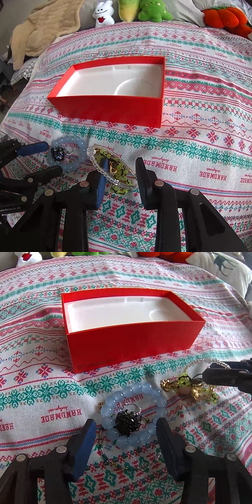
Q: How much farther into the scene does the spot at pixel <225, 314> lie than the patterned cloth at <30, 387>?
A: 22.8cm.
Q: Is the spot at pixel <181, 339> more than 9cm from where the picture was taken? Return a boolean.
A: True
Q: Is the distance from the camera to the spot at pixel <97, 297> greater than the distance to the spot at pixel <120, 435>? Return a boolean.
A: True
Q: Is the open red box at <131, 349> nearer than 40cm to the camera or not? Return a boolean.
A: True
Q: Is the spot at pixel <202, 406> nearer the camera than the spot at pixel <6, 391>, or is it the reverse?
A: The spot at pixel <6, 391>.
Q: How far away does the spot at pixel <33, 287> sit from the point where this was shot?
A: 24.8cm.
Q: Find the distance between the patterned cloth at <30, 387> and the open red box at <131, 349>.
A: 11.9cm.
